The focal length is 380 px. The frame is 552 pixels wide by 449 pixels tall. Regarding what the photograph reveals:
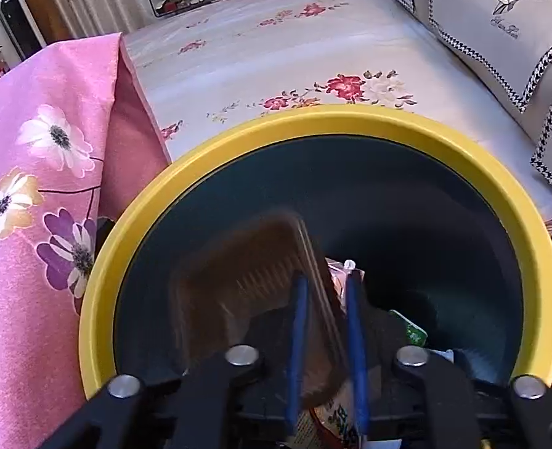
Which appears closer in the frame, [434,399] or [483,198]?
[434,399]

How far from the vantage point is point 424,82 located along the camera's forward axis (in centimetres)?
96.7

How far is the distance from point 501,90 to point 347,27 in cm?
75.6

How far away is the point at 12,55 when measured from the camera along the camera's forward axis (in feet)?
6.05

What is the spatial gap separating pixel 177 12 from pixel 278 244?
239.2 centimetres

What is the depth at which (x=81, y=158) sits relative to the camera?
264mm

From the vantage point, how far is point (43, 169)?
21.8cm

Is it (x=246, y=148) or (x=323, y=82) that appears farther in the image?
(x=323, y=82)

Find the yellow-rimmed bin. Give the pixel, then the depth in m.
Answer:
[533,259], 0.132 m

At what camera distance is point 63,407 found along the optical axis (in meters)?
0.14

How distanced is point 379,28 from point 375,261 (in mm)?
1248

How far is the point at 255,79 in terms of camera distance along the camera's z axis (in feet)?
4.01

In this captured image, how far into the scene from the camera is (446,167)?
0.620 ft

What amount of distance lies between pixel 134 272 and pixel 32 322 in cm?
7.3

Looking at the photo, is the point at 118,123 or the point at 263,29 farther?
the point at 263,29

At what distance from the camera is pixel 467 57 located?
2.855 feet

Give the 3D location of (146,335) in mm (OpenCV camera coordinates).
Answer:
(-78, 66, 211)

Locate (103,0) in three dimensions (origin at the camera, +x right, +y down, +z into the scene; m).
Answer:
(-1.310, -1.559, 2.190)
